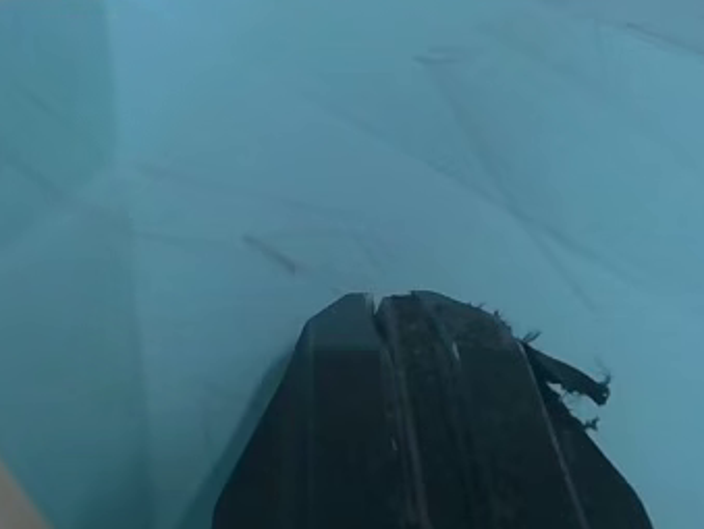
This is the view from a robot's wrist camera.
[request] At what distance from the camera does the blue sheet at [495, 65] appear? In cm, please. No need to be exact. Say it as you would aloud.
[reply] thirteen centimetres
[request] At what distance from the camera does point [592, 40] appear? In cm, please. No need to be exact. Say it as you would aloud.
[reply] thirteen centimetres
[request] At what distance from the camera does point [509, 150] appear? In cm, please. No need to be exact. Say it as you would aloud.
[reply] twelve centimetres
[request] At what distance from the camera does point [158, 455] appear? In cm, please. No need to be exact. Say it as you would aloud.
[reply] nine centimetres
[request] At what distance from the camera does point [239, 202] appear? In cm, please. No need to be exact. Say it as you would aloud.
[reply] eleven centimetres
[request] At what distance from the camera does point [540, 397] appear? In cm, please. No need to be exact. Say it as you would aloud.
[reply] seven centimetres
